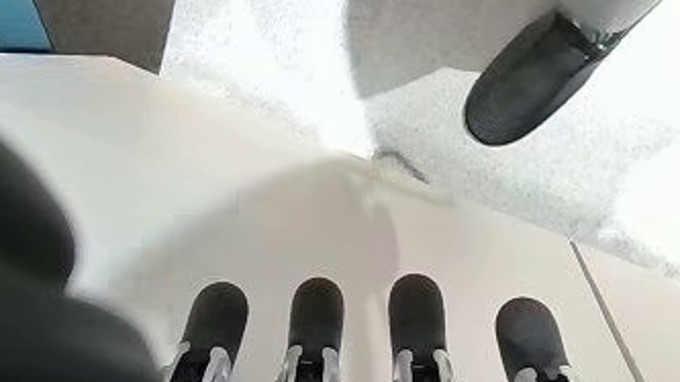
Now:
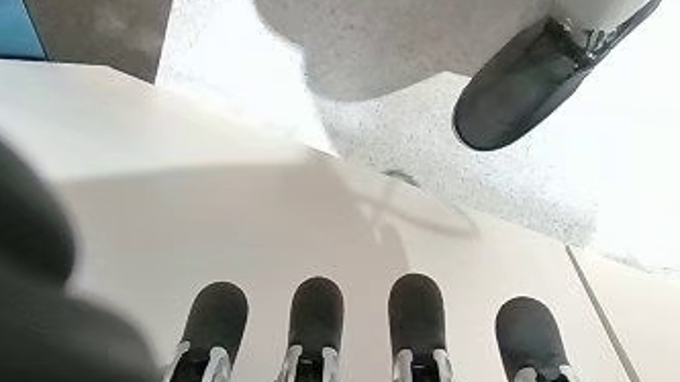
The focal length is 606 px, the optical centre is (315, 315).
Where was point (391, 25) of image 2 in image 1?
[398, 16]
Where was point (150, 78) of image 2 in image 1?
[154, 69]
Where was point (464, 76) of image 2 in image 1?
[472, 70]
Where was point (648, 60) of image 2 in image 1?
[656, 55]
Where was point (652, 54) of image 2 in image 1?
[660, 49]
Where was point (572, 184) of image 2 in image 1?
[577, 179]
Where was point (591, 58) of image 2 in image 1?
[601, 49]
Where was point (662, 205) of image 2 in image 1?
[667, 200]
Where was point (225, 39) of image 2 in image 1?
[231, 29]
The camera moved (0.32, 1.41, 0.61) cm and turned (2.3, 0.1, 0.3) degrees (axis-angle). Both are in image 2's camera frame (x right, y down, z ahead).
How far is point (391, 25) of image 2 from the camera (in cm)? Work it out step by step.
In image 1: (398, 16)
Lens distortion: small
With the camera's turn undone = (398, 16) rotated by (-2.3, -0.1, -0.3) degrees = (394, 45)
Shift in y = 45 - 25 = 20 px
Pixels from centre = 45 - 315 = -270 px
Depth = (focal length * move down - pixels from centre * move ahead) / shift = (606 * 1.41 - (-270) * 0.61) / 20 = (854.46 - (-164.7)) / 20 = 1019.16 / 20 = 51.0 cm
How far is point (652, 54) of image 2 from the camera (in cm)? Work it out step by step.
In image 1: (660, 49)
Lens distortion: small
With the camera's turn undone = (660, 49) rotated by (-2.3, -0.1, -0.3) degrees = (652, 76)
Shift in y = 76 - 54 = 22 px
Pixels from centre = 76 - 315 = -239 px
Depth = (focal length * move down - pixels from centre * move ahead) / shift = (606 * 1.41 - (-239) * 0.61) / 22 = (854.46 - (-145.79)) / 22 = 1000.25 / 22 = 45.5 cm
